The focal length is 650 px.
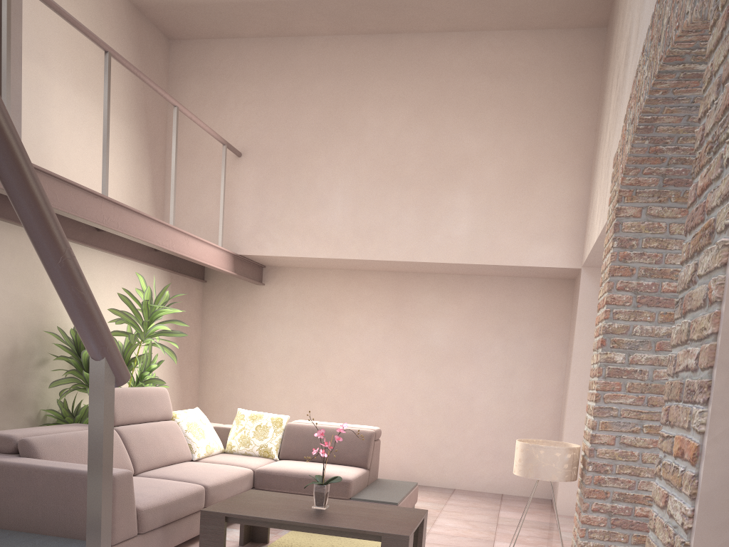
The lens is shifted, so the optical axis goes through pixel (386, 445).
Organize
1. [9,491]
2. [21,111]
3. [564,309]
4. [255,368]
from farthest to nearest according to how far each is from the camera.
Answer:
[255,368]
[564,309]
[21,111]
[9,491]

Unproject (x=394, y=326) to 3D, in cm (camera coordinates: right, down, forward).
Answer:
(8, -127, 686)

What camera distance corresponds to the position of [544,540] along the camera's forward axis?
497 centimetres

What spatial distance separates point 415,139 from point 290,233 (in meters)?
1.46

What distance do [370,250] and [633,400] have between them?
133 inches

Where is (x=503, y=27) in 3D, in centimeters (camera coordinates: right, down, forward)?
(103, -367, 566)

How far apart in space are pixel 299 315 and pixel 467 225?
2119mm

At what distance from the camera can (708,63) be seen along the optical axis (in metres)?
1.79

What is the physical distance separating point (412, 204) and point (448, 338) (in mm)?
1404

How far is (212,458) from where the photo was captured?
17.1ft

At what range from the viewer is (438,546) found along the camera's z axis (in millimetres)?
4556

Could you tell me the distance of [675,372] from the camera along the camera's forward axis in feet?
5.87

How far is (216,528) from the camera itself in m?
3.63

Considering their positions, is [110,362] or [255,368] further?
[255,368]

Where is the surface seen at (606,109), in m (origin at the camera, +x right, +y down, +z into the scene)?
(1.65, -2.53, 4.85)

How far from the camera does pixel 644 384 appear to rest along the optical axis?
358 centimetres

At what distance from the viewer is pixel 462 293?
6682mm

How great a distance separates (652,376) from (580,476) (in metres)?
0.77

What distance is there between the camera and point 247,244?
639cm

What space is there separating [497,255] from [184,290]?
3311mm

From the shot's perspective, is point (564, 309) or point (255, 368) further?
point (255, 368)

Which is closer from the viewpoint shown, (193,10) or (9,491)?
(9,491)

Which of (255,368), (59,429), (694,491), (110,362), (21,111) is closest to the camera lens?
(110,362)
